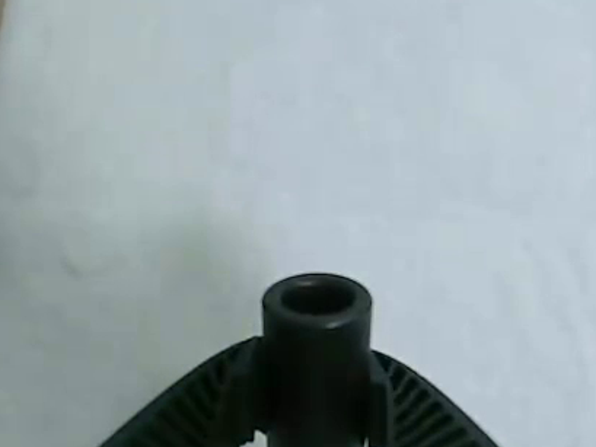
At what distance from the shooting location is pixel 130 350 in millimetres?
164

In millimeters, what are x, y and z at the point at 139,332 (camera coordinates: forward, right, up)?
(164, -39, -27)

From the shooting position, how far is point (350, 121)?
0.568 feet

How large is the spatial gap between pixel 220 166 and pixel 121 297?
4.1 cm

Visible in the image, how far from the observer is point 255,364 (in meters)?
0.12

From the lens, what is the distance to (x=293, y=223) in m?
0.17

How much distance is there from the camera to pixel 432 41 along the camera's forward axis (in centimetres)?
17.6

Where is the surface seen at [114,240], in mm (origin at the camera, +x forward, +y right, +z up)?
(169, -46, -5)

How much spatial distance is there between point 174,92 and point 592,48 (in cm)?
11.0

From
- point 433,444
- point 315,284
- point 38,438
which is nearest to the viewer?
point 433,444

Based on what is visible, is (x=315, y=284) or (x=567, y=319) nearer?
(x=315, y=284)

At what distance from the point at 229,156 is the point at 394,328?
0.06 m

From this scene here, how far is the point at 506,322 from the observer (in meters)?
0.16

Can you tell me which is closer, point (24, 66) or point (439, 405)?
point (439, 405)

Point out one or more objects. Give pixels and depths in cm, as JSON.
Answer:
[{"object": "black sleeve", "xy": [315, 344], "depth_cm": 11.2}]

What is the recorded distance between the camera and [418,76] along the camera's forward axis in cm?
17.4

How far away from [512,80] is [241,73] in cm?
7.1

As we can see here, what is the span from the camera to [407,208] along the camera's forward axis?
0.551ft
